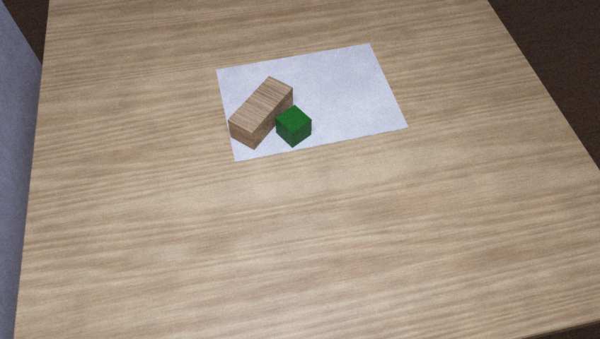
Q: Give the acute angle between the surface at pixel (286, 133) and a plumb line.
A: 1 deg
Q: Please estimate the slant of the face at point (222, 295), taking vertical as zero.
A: 90 deg
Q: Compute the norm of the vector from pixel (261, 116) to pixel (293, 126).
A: 2.0 in
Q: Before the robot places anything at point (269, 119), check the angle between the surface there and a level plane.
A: 89 deg
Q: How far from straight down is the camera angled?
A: 33 deg
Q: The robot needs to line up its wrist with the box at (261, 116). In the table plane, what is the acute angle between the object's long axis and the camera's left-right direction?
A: 57 deg
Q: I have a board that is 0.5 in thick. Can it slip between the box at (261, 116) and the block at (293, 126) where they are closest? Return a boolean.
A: false
